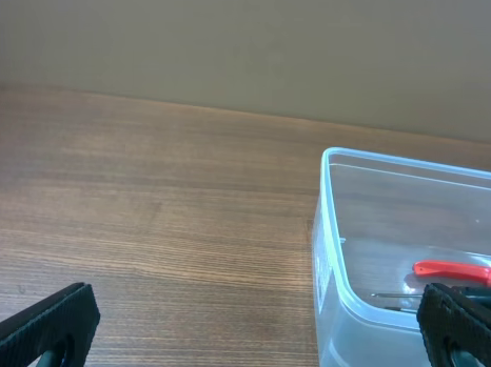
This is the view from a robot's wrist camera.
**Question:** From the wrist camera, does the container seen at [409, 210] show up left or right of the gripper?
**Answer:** My answer: right.

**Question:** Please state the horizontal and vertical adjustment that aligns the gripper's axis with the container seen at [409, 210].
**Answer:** Shift 151 millimeters right and 111 millimeters down.

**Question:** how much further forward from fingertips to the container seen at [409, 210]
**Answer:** I'd say 228 millimeters.

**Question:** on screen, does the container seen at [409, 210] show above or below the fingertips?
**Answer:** In the picture, the container seen at [409, 210] is above the fingertips.

